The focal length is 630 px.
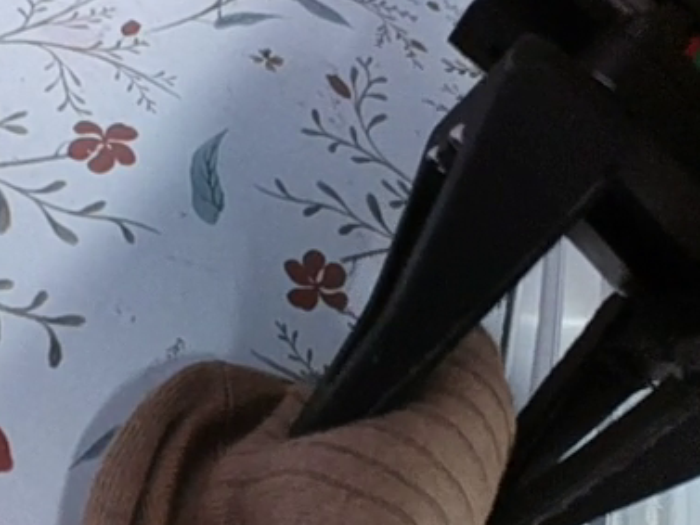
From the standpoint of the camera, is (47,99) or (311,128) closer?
(47,99)

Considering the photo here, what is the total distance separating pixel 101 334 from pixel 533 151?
0.089 meters

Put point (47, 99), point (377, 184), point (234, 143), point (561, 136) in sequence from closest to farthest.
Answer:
point (561, 136) < point (47, 99) < point (234, 143) < point (377, 184)

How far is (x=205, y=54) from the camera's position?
0.591 feet

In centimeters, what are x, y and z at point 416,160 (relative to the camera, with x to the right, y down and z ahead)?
(2.2, -3.3, 20.4)

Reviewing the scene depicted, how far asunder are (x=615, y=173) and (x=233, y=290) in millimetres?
89

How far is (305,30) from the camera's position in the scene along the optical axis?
0.213 meters

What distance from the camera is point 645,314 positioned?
124 millimetres

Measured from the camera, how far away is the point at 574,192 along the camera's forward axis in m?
0.084

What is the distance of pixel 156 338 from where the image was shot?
12.7 cm

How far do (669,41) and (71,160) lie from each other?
0.126 m

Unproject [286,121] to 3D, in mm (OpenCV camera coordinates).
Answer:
(-18, -41, 182)

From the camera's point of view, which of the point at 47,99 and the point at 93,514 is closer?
the point at 93,514

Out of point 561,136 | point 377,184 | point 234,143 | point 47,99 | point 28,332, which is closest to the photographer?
point 561,136

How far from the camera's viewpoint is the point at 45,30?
154 mm

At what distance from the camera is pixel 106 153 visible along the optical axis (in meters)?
0.144

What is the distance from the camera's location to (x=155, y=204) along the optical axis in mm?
144

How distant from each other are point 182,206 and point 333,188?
0.047 m

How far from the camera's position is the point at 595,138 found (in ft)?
0.268

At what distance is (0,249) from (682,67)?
12.9 cm

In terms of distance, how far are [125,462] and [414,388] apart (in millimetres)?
52

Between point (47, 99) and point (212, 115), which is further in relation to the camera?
point (212, 115)

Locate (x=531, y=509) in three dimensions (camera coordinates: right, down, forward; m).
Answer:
(0.032, 0.043, 0.101)
